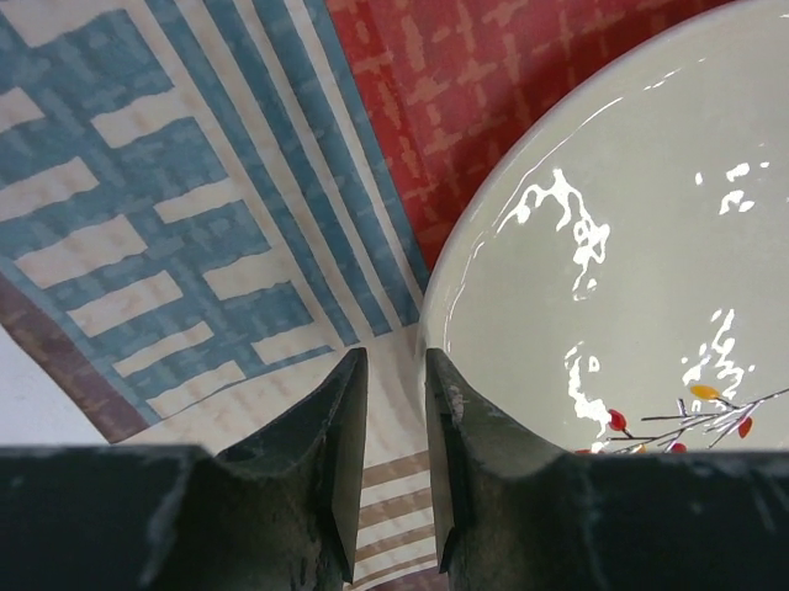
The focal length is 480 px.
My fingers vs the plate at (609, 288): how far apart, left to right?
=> right 3in
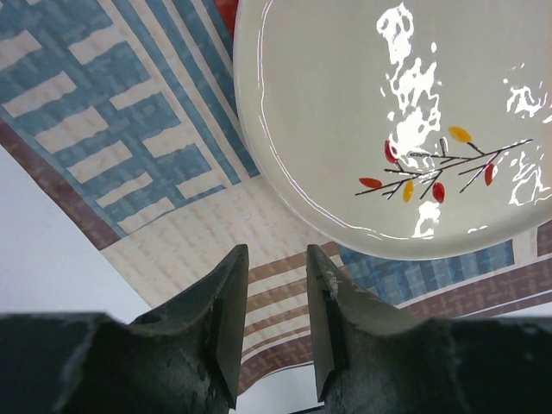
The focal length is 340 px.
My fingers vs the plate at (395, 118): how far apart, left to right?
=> right 2in
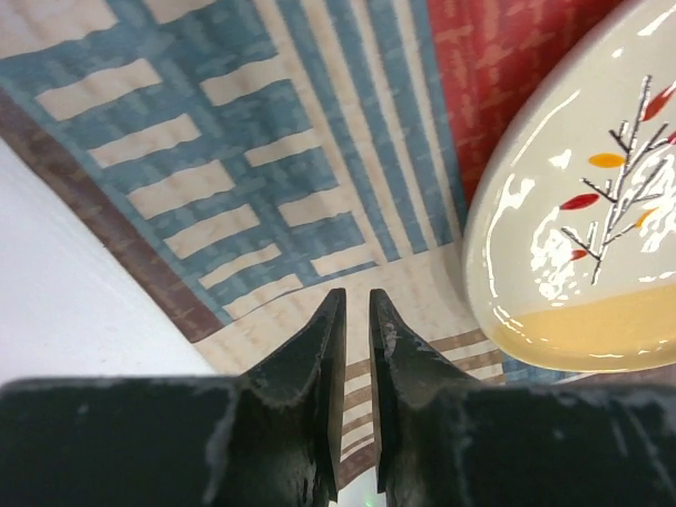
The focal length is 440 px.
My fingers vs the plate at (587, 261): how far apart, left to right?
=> right 4in
